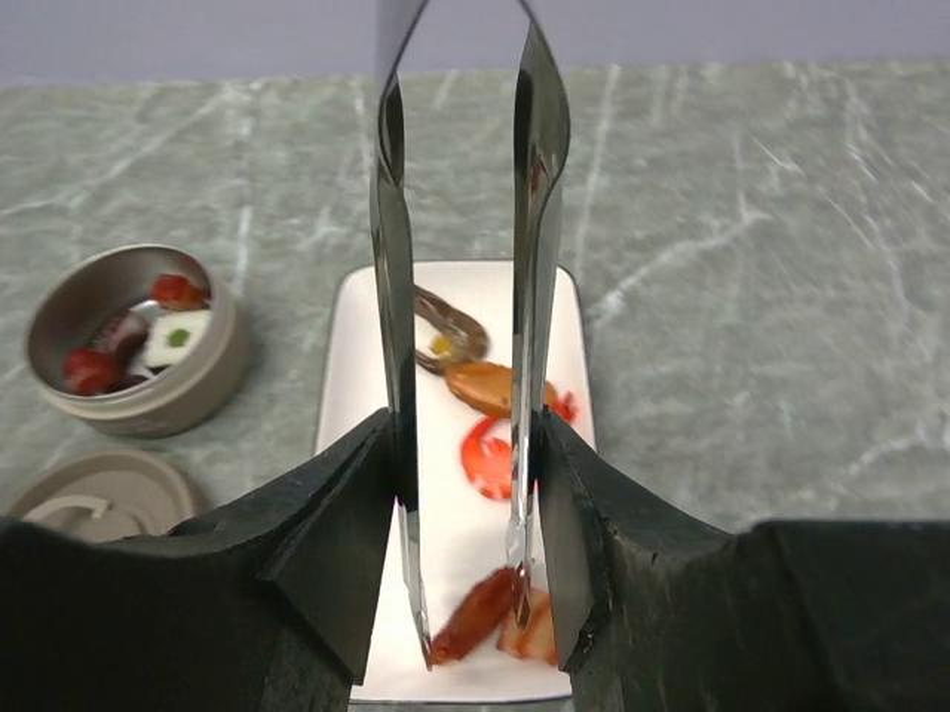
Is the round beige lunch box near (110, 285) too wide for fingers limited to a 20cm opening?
no
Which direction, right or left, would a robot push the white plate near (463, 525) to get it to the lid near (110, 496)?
left
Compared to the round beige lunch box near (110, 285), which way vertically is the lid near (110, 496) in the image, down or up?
down
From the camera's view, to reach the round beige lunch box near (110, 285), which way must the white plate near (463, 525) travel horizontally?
left
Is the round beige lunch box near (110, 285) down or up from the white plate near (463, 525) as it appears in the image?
up
